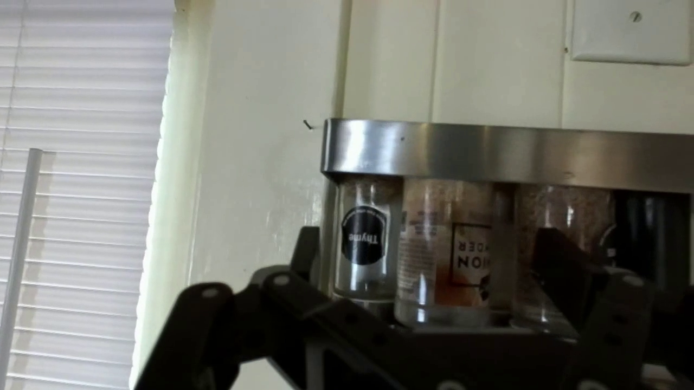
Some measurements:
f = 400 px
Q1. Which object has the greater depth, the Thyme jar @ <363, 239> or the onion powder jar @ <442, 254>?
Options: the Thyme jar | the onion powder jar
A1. the Thyme jar

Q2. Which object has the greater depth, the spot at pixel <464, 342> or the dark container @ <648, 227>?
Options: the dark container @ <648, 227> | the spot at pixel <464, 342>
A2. the dark container @ <648, 227>

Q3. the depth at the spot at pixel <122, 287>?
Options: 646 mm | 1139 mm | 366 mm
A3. 366 mm

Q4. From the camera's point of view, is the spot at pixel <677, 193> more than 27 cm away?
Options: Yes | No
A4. No

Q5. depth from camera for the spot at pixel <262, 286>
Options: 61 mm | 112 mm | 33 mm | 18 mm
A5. 112 mm

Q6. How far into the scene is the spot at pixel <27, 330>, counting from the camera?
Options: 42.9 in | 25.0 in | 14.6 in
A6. 14.6 in

